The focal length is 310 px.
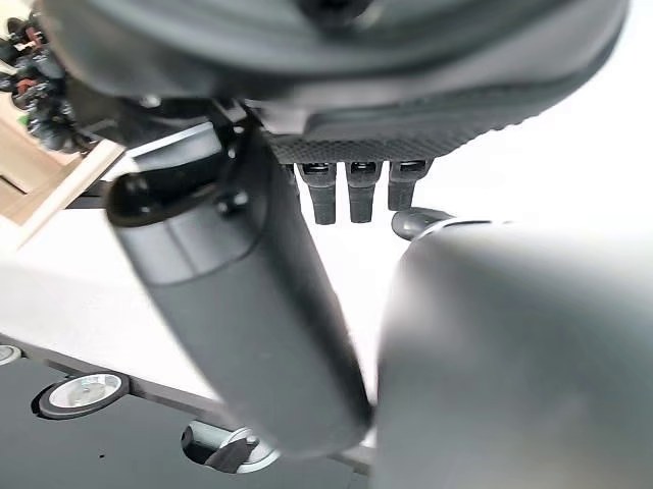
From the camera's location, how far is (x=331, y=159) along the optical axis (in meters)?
0.09

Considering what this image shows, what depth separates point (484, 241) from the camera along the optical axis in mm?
126

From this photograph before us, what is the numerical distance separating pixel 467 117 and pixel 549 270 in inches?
3.70

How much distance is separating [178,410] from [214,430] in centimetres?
11.7

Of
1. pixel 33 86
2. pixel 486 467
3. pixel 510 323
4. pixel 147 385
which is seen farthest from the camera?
pixel 147 385

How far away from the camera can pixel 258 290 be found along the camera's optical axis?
6.4 centimetres

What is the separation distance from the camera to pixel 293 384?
0.254ft

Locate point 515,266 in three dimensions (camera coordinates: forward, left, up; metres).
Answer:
(0.123, -0.077, -0.006)

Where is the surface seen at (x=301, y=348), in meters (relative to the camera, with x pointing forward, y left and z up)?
(0.075, 0.006, -0.024)

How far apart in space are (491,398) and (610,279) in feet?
0.23

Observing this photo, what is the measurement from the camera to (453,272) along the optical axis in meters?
0.12

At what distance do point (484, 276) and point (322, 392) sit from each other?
7.8 cm

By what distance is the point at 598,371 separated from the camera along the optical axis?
9.2cm

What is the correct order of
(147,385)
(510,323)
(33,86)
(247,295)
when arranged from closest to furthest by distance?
(247,295) < (510,323) < (33,86) < (147,385)

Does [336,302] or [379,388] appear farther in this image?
[379,388]

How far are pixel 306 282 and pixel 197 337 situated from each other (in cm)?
2.7

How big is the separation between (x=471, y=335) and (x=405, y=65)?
3.89 inches

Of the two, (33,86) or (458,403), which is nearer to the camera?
(458,403)

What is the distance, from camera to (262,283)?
0.06 m

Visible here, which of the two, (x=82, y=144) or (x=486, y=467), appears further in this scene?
(x=82, y=144)

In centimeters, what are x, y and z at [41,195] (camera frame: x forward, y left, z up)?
(29.3, 27.2, 5.4)

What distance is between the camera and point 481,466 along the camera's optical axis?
8.5 cm

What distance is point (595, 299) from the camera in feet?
0.37
